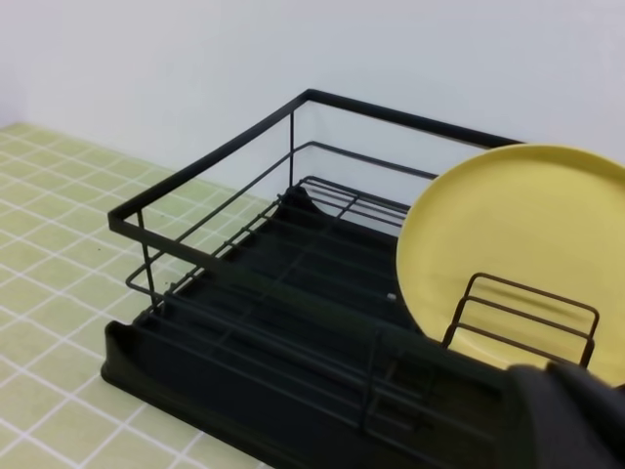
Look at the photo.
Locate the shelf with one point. (196,366)
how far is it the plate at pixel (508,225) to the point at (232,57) 33.1 centimeters
